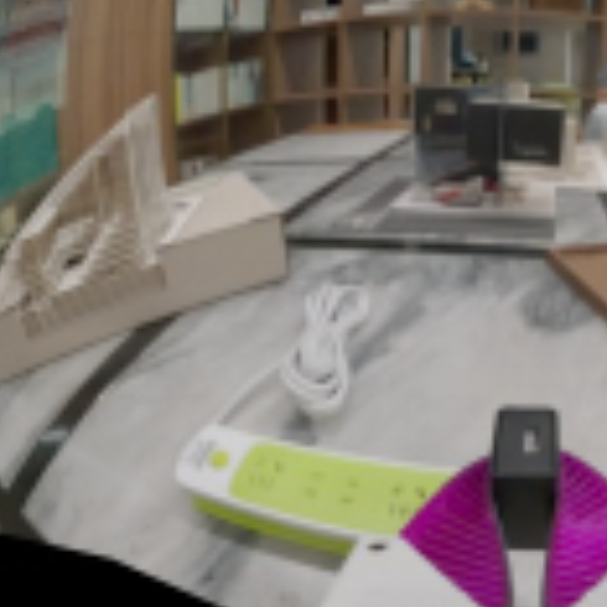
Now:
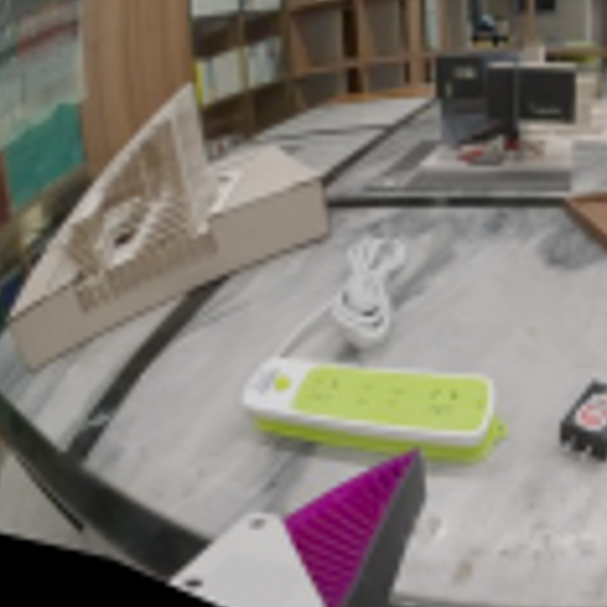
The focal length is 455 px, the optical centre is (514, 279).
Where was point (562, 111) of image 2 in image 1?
[549, 152]
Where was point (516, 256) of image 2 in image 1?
[494, 314]
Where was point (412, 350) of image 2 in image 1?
[372, 425]
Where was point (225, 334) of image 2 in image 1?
[167, 384]
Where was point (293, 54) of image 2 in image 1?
[273, 78]
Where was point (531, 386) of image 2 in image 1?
hidden
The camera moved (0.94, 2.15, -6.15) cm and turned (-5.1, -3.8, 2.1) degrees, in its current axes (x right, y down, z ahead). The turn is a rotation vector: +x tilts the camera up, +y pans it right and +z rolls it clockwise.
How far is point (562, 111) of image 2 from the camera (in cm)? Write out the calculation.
Match in image 1: (549, 152)
Lens distortion: too large to triangulate
Estimated depth ≈ 74.9 cm
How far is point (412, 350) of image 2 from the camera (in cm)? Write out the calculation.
Match in image 1: (372, 425)
Lens distortion: too large to triangulate
Estimated depth ≈ 40.1 cm
